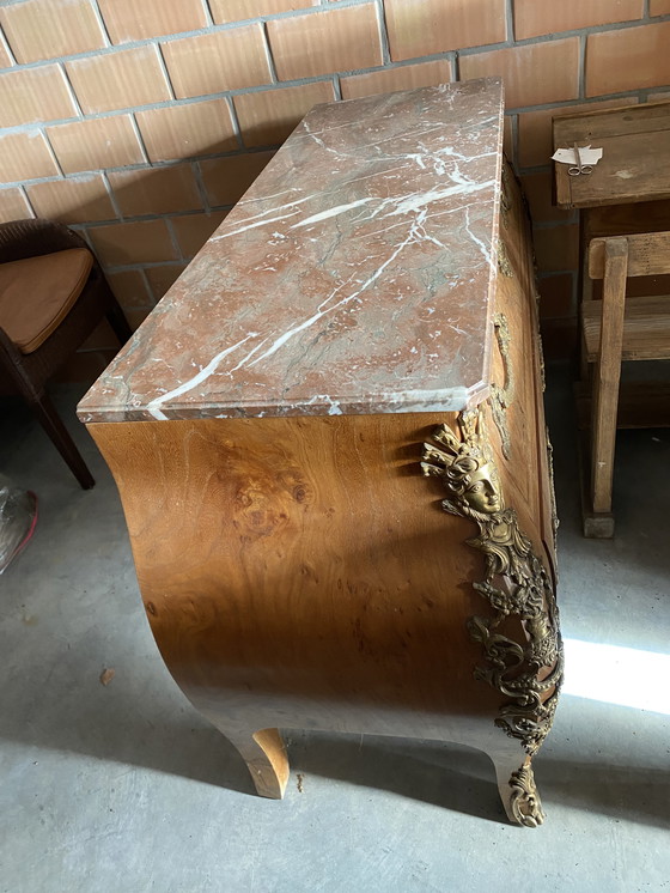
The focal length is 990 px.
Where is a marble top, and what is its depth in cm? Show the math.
Position in the image: (337, 275)
Edges: (83, 419), (499, 146)
Size in the image = sqrt((499 - 83)^2 + (419 - 146)^2) = 498 px
True size ≈ 82.2 cm
Depth = focal length * true size / size in the image = 990 * 82.2 / 498 = 163.4 cm
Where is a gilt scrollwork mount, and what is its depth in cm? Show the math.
Position in the image: (504, 599)
Edges: (464, 412), (540, 821)
Size in the image = sqrt((540 - 464)^2 + (821 - 412)^2) = 416 px
True size ≈ 61.3 cm
Depth = focal length * true size / size in the image = 990 * 61.3 / 416 = 145.9 cm
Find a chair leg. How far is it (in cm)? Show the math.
Position in the image: (607, 380)
Edges: (592, 533), (616, 238)
Size in the image = sqrt((616 - 592)^2 + (533 - 238)^2) = 296 px
True size ≈ 62.5 cm
Depth = focal length * true size / size in the image = 990 * 62.5 / 296 = 209.0 cm
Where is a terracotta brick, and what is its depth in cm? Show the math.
Position in the image: (530, 71)
Edges: (461, 71), (578, 72)
Size in the image = sqrt((578 - 461)^2 + (72 - 71)^2) = 117 px
True size ≈ 29.0 cm
Depth = focal length * true size / size in the image = 990 * 29.0 / 117 = 245.4 cm
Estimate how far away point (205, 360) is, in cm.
151.2
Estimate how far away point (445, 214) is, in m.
1.76
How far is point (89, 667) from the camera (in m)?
2.36
